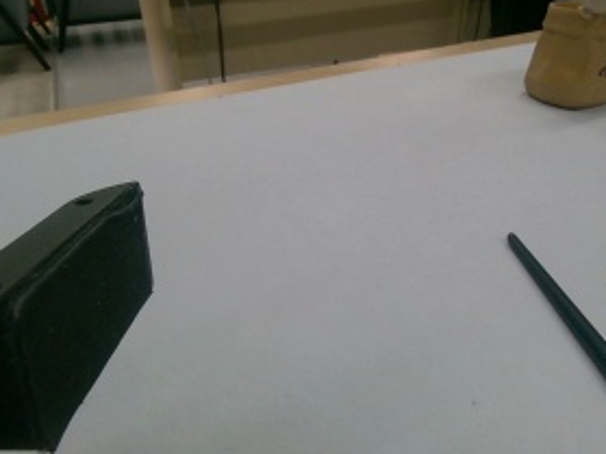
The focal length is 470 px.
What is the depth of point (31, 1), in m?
3.441
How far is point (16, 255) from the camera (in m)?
0.067
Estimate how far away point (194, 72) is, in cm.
156.9
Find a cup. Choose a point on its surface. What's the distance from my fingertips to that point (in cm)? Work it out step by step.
Where the fingertips would meet: at (374, 220), depth ≈ 11.2 cm
Cup: at (583, 51), depth ≈ 37.4 cm
Forward = object depth - fingertip depth = 37.4 - 11.2 = 26.2 cm
Right of the fingertips ≈ 19.2 cm
Down from the fingertips ≈ -12.0 cm
Straight-line distance = √(forward² + right² + down²) = √(26.2² + 19.2² + (-12.0)²) = 34.6 cm
